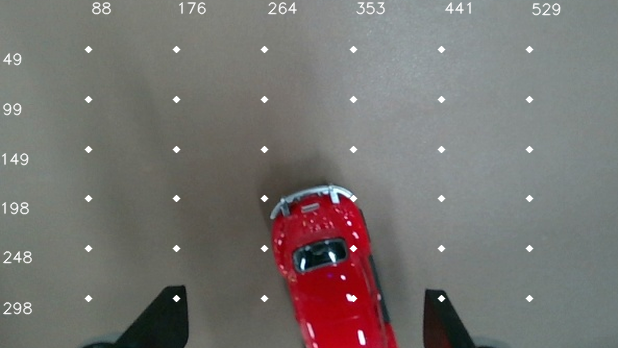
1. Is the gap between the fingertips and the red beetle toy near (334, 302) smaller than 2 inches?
yes
